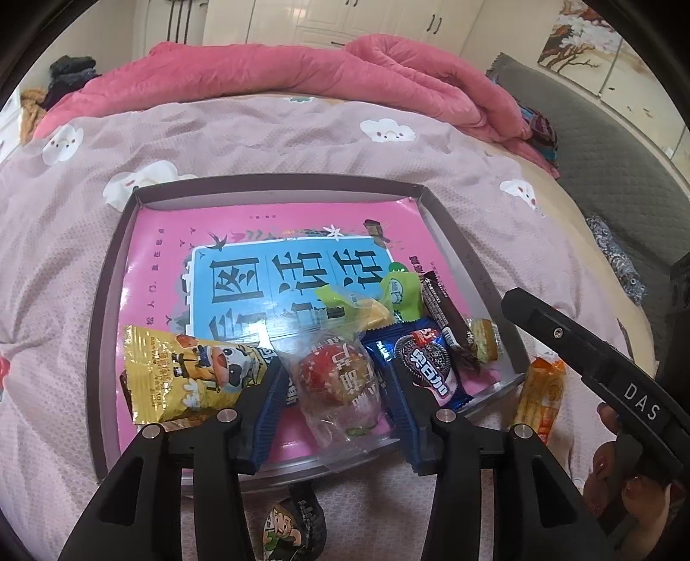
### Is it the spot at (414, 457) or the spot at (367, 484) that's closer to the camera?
The spot at (414, 457).

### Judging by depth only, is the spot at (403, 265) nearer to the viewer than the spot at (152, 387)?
No.

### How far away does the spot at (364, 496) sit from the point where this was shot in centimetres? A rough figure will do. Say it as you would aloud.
Thirteen centimetres.

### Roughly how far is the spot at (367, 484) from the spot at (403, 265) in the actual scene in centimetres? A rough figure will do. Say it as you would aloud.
Eighteen centimetres.

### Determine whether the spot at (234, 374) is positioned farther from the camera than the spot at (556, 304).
No.

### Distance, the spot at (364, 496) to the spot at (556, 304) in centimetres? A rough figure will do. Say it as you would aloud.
Thirty-three centimetres.

